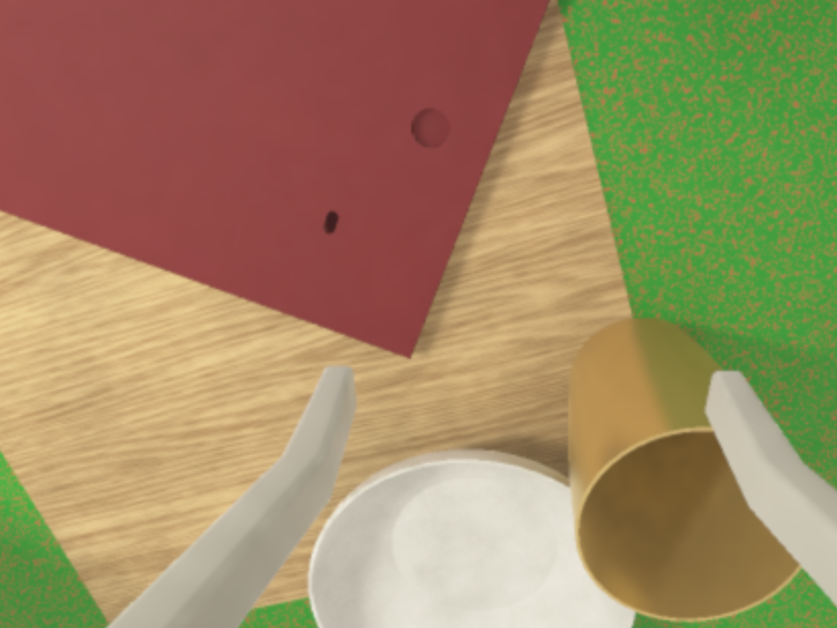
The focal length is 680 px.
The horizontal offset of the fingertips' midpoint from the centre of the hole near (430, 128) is 0.049 metres.
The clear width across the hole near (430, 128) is 0.015 metres.
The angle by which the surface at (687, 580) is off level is 88 deg.
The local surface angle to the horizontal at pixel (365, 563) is 31 deg.
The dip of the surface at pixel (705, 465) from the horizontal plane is 85 deg.
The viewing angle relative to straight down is 24 deg.
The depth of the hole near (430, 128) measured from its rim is 0.004 metres.
